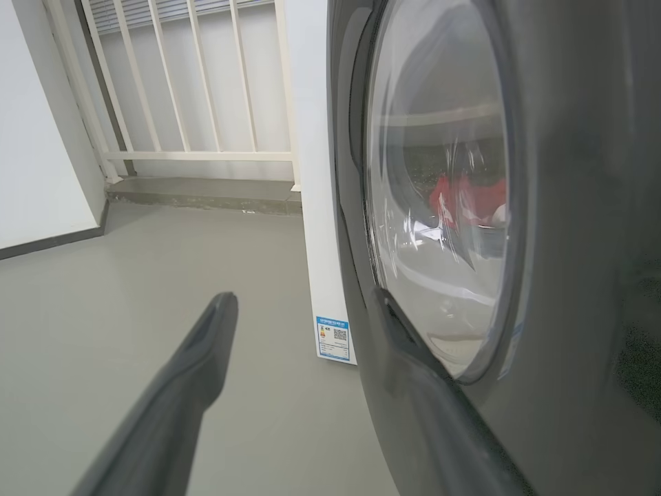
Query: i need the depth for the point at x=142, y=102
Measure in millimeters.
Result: 1409
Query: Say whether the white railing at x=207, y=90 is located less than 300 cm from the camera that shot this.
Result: yes
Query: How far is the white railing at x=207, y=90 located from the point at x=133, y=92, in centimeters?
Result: 40.5
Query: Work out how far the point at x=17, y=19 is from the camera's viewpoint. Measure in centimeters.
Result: 101.3
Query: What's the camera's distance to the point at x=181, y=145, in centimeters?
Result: 151.0
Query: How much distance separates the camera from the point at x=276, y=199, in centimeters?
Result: 140.0
